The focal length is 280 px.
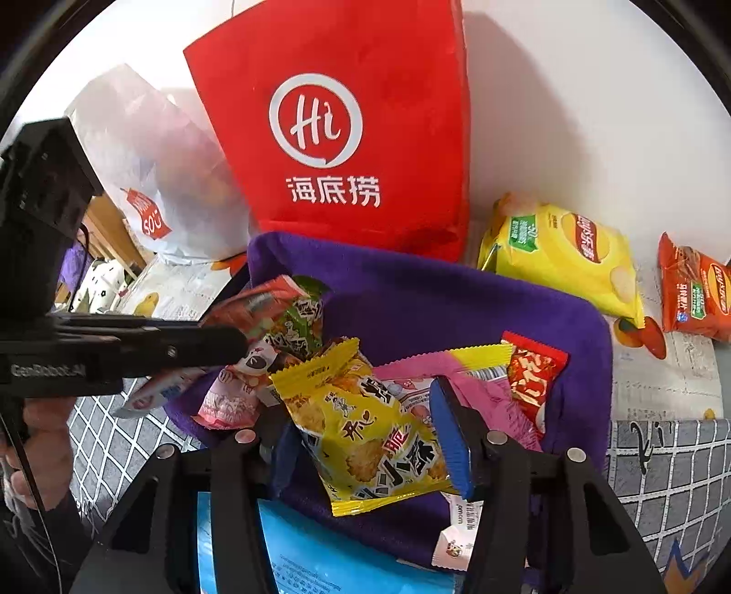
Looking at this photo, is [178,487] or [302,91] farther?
[302,91]

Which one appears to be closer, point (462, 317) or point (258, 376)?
point (258, 376)

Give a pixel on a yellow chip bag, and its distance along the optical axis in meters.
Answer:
(571, 256), 0.204 meters

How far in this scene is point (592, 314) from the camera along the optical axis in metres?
0.174

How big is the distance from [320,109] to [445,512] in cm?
28.9

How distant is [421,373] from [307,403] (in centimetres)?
7.1

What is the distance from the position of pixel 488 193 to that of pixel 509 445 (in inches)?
11.47

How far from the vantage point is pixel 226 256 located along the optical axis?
337mm

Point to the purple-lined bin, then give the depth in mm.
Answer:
(457, 297), 229 mm

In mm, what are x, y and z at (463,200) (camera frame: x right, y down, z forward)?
(72, -87, 201)

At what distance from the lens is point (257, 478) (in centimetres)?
6.4

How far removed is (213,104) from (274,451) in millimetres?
276

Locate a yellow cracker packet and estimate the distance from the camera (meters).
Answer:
(366, 425), 0.111 meters

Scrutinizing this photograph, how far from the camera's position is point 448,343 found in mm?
214

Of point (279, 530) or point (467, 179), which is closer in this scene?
point (279, 530)

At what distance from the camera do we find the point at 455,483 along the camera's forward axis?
2.90 inches

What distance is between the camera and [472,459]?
0.225ft

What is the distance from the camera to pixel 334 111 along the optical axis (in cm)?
16.5

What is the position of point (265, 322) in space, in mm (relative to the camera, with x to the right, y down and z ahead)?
(-52, 6, 131)

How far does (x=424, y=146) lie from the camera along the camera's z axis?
16.6 cm
